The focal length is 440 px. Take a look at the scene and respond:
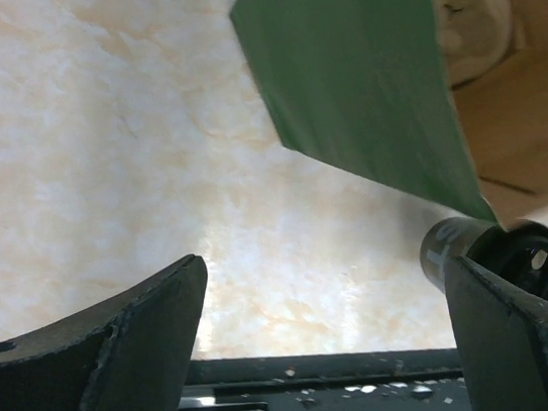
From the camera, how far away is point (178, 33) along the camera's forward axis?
344 mm

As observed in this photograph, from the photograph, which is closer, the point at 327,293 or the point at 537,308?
the point at 537,308

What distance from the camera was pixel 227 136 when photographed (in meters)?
0.36

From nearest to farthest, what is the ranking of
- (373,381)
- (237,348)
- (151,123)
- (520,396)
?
1. (520,396)
2. (151,123)
3. (237,348)
4. (373,381)

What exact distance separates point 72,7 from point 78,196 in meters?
0.14

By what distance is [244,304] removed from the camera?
1.260 ft

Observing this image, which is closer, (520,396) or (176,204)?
(520,396)

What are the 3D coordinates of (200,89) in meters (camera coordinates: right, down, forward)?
(-0.057, -0.091, 0.353)

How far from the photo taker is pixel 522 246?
0.27m

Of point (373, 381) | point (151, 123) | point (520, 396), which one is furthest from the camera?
point (373, 381)

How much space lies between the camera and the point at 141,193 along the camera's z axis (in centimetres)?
35.6

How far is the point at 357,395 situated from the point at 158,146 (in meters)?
0.29

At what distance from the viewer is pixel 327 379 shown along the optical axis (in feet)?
1.35

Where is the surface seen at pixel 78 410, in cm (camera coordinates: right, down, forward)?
(-3.3, 3.5, 7.7)

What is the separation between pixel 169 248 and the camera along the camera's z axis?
1.202 feet

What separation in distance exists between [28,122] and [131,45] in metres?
0.09

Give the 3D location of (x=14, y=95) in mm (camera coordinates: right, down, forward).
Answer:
(-184, -78, 332)

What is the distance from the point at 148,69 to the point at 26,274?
0.18 meters

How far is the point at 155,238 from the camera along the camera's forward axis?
1.192 feet

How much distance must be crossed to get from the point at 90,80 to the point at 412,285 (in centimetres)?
32.7

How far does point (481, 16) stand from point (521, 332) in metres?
0.35

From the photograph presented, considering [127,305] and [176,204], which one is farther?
[176,204]

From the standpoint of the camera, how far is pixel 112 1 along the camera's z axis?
13.14 inches
